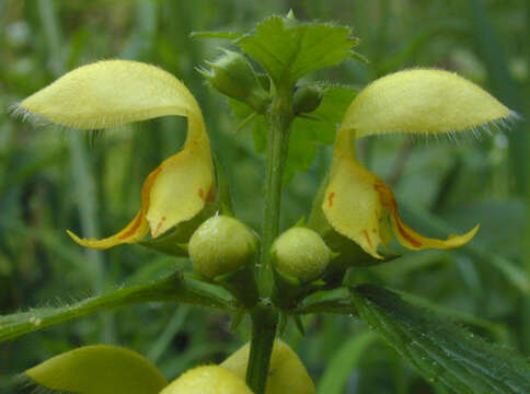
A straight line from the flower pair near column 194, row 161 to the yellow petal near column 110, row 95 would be 0.008 meters long.
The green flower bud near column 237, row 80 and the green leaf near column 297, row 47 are 0.006 meters apart.
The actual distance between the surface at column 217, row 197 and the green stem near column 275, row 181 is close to 0.005 meters.
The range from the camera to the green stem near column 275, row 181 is 0.076 meters.
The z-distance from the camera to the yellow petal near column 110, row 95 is 0.074 meters.
